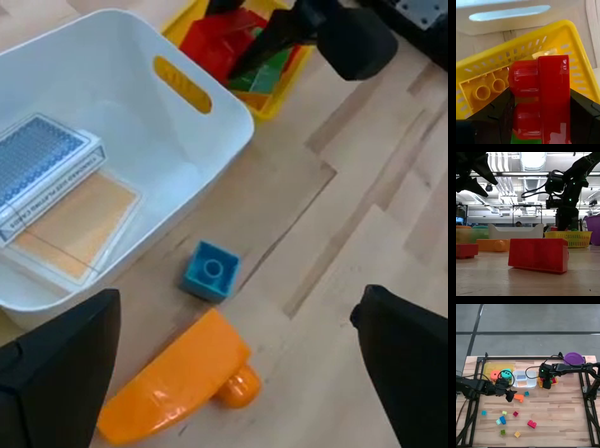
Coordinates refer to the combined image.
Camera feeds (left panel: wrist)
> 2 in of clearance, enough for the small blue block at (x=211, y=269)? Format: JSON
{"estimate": true}
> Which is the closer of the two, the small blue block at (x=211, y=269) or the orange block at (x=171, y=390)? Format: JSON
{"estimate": "orange block"}
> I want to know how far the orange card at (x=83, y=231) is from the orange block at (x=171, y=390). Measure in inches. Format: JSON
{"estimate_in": 4.5}
